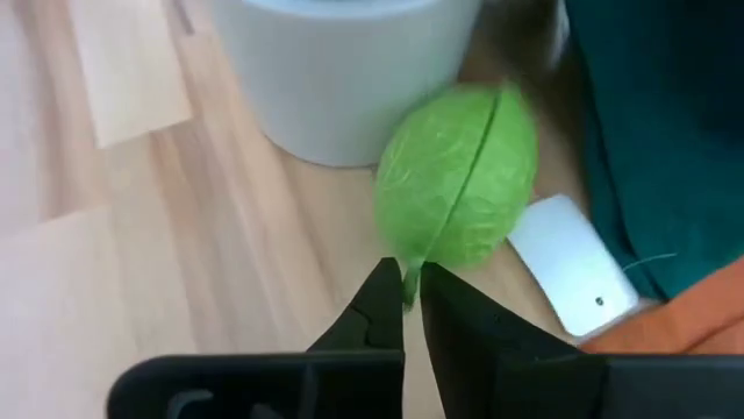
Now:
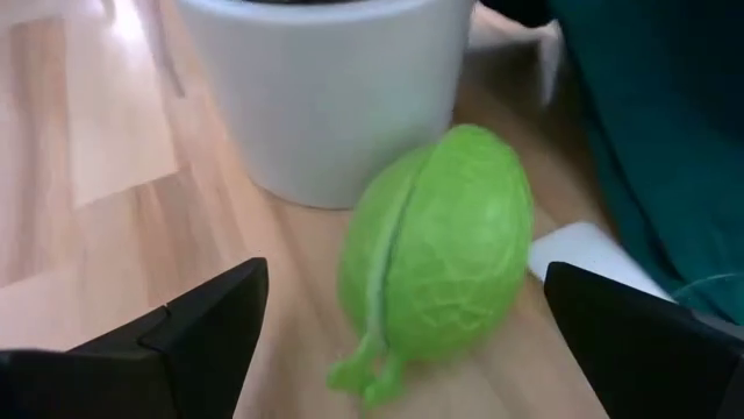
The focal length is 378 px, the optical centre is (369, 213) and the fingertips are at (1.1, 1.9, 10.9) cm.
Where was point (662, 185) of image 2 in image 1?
[637, 175]
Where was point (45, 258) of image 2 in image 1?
[79, 196]
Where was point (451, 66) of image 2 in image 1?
[457, 45]
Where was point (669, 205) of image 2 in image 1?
[639, 193]
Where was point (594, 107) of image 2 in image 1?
[590, 94]
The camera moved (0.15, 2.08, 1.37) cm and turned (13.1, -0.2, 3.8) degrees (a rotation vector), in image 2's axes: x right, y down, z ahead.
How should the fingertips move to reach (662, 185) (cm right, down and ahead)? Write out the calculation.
In image 1: (637, 175)
Lens distortion: small
Without the rotation = (637, 175) rotated by (-13.1, 0.2, -3.8) degrees = (638, 244)
Shift in y = 244 - 185 = 59 px
Pixels from centre = 244 - 213 = 31 px
Depth = (focal length * move down - pixels from centre * move ahead) / shift = (378 * 2.08 - 31 * 1.37) / 59 = (786.24 - 42.47) / 59 = 743.77 / 59 = 12.6 cm
Right of the camera = (x - centre x) * depth / focal length = (662 - 369) * 12.6 / 378 = 9.8 cm
Down from the camera = (y - centre y) * depth / focal length = (185 - 213) * 12.6 / 378 = -0.9 cm
From the fingertips = (right, down, depth) - fingertips = (9.8, -0.9, 12.6) - (1.1, 1.9, 10.9) = (8.7, -2.8, 1.7) cm
Would the fingertips close on that exact spot? no
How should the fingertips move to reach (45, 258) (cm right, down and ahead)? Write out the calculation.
In image 1: (79, 196)
Lens distortion: small
Without the rotation = (79, 196) rotated by (-13.1, 0.2, -3.8) degrees = (77, 303)
Shift in y = 303 - 258 = 45 px
Pixels from centre = 303 - 213 = 90 px
Depth = (focal length * move down - pixels from centre * move ahead) / shift = (378 * 2.08 - 90 * 1.37) / 45 = (786.24 - 123.3) / 45 = 662.94 / 45 = 14.7 cm
Right of the camera = (x - centre x) * depth / focal length = (45 - 369) * 14.7 / 378 = -12.6 cm
Down from the camera = (y - centre y) * depth / focal length = (258 - 213) * 14.7 / 378 = 1.8 cm
From the fingertips = (right, down, depth) - fingertips = (-12.6, 1.8, 14.7) - (1.1, 1.9, 10.9) = (-13.7, -0.1, 3.8) cm
Would the fingertips close on that exact spot? no
